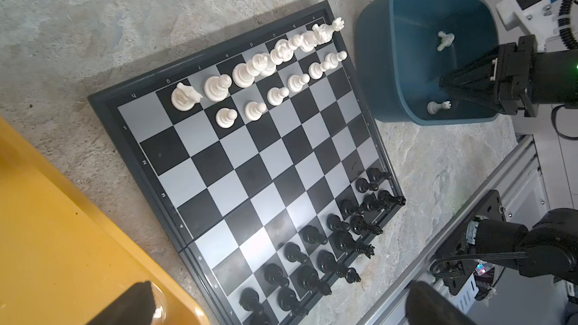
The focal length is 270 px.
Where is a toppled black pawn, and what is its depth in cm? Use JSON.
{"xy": [286, 297], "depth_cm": 25.0}
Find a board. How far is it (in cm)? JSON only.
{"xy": [235, 186], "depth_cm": 23.8}
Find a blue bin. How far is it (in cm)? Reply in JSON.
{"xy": [421, 7], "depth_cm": 39.4}
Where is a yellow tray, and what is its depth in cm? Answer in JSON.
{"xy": [19, 260], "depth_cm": 18.0}
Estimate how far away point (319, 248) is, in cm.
28.1
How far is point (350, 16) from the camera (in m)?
0.349
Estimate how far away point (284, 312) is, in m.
0.256
